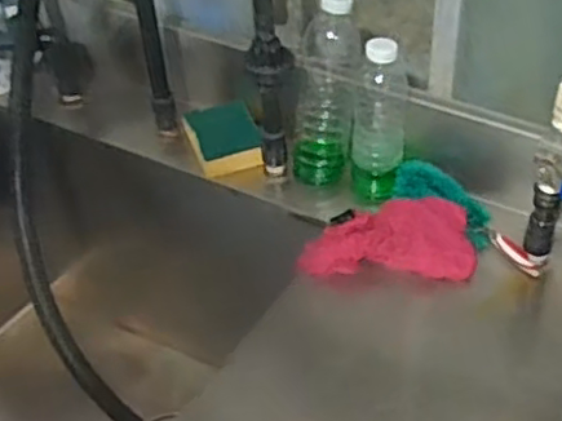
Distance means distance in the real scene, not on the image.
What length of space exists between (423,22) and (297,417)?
0.518 meters

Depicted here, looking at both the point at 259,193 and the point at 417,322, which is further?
the point at 259,193

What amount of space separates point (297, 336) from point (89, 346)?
1.929 feet

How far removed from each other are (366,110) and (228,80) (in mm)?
249

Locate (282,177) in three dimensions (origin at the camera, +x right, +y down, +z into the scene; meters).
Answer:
(0.004, -0.037, 0.927)

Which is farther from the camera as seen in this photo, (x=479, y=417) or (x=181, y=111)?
(x=181, y=111)

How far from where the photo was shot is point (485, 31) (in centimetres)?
87.3

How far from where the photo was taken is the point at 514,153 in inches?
31.76

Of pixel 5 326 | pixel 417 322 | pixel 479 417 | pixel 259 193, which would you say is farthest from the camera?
pixel 5 326

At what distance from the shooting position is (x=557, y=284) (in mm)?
812

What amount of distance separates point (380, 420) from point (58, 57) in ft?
2.104

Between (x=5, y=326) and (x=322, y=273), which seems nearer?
(x=322, y=273)

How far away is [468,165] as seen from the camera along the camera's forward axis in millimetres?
871

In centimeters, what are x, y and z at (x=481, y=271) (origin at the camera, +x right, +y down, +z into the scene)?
(20.2, 6.2, 77.9)

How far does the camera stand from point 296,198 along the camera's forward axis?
0.936m

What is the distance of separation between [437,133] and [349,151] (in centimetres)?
10.1

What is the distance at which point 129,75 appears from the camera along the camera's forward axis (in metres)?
1.105

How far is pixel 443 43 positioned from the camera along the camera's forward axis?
2.923 feet

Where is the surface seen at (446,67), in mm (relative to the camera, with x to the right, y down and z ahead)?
(190, -164, 904)

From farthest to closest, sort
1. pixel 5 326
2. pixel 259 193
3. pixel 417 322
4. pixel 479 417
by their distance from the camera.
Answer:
1. pixel 5 326
2. pixel 259 193
3. pixel 417 322
4. pixel 479 417

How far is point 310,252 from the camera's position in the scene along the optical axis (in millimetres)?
794

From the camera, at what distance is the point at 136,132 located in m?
1.096

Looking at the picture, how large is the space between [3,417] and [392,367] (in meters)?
0.690
